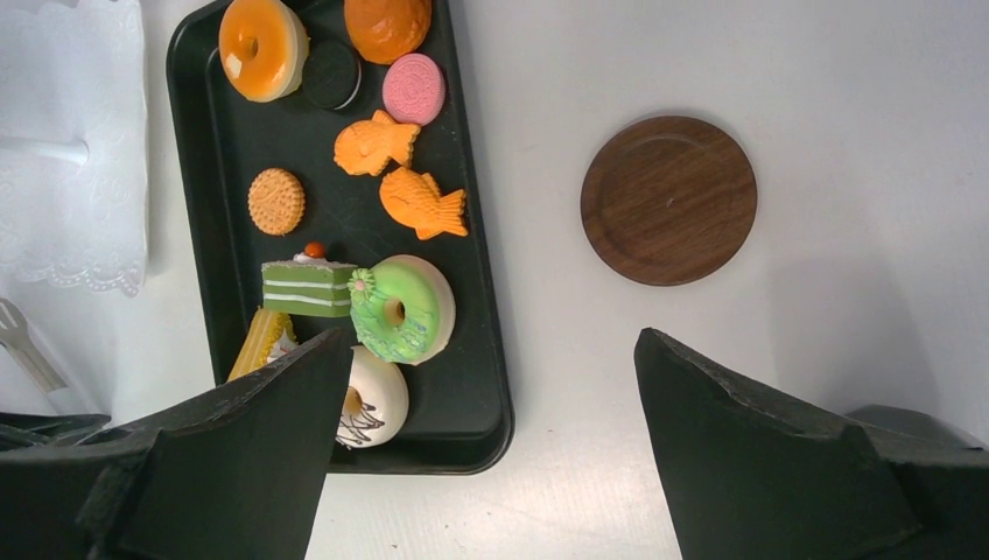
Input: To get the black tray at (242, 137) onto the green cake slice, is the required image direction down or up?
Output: down
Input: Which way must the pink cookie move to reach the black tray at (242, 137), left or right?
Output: left
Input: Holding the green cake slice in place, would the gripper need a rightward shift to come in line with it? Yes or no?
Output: No.
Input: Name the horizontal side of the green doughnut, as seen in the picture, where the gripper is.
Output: right
